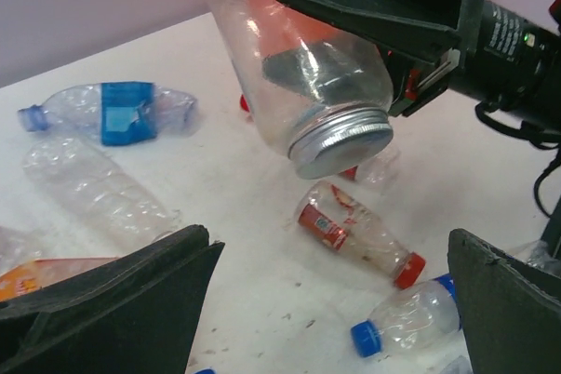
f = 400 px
Query: how long is the bottle near x=336, y=219 actually, not in the image
a) 214 mm
b) 150 mm
Result: b) 150 mm
Query: Before I do anything, I need to know how wide the bottle near x=336, y=219 is.
a) 58 mm
b) 104 mm
c) 32 mm
d) 18 mm
Result: a) 58 mm
Query: I want to know how far the bottle near x=336, y=219 is from the cap near x=367, y=338.
a) 133 mm
b) 67 mm
c) 34 mm
d) 264 mm
Result: a) 133 mm
